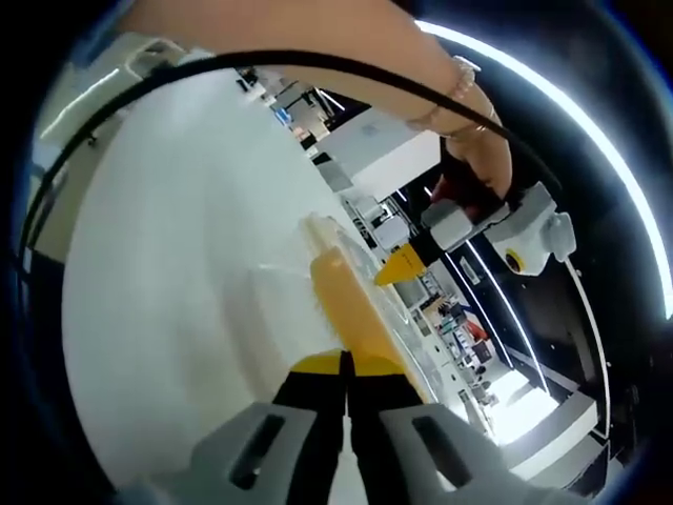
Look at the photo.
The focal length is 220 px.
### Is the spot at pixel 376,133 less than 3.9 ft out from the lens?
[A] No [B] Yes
[A]

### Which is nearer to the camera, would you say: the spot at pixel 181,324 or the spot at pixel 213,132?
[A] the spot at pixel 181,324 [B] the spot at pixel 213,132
[A]

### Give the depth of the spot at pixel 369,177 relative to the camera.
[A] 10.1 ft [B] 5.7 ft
[A]

